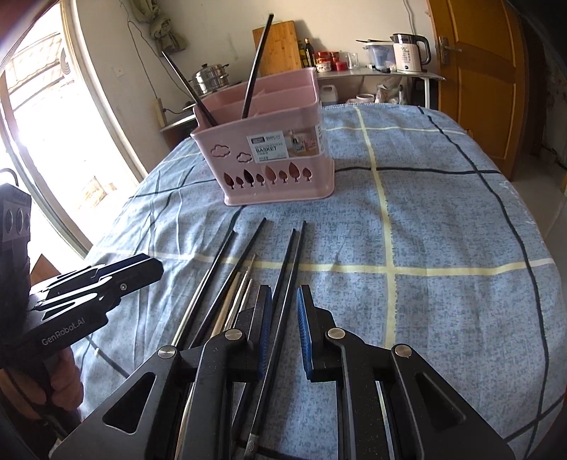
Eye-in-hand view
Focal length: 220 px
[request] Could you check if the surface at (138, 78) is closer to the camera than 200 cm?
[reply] yes
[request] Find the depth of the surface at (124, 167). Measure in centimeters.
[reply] Depth: 118.8 cm.
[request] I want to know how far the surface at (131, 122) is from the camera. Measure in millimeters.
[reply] Somewhere near 1043 mm.
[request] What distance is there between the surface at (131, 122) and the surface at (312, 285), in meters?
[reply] Just about 1.566 m.
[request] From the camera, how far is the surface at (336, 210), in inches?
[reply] 8.8 in or so.
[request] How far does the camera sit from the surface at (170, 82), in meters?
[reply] 1.231 m.
